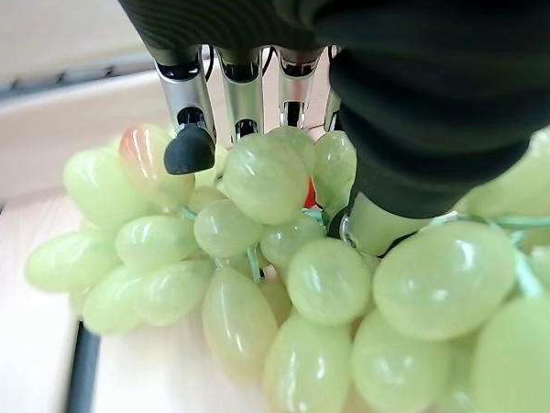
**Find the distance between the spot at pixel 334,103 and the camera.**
Approximately 153 millimeters.

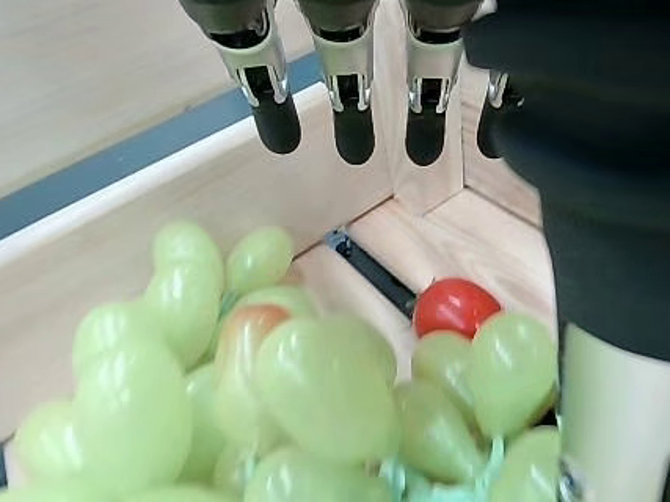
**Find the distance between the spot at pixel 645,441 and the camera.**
Approximately 57 millimeters.

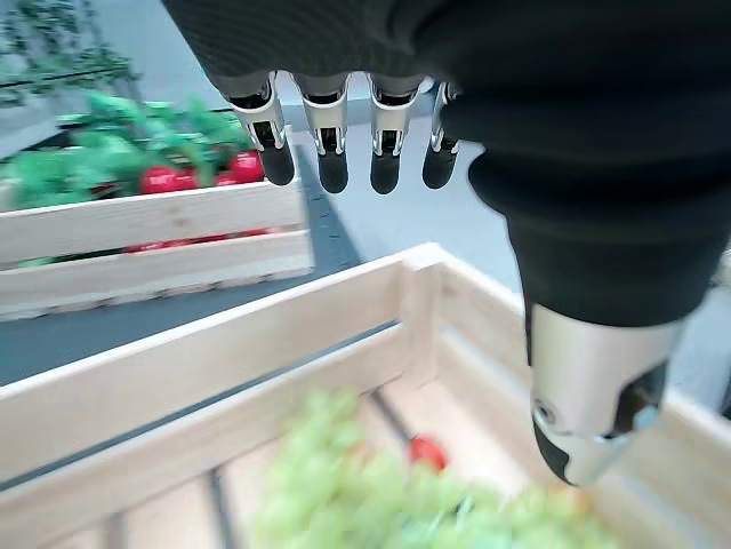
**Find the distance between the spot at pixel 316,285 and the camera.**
Approximately 249 millimeters.

